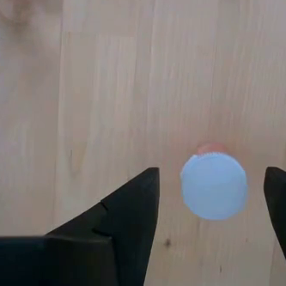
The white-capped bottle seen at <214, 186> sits 10.9 cm from the camera.
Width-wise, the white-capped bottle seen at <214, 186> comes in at 2.6 cm.
